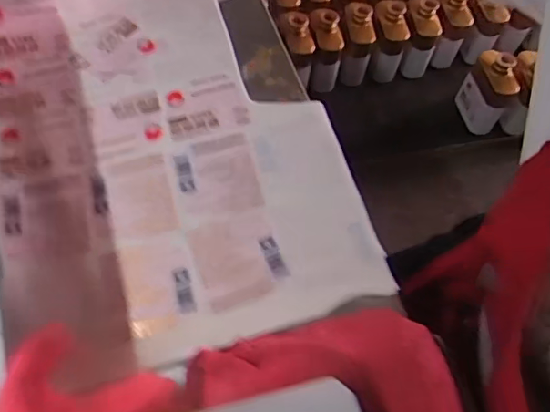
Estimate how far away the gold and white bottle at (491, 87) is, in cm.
105.0
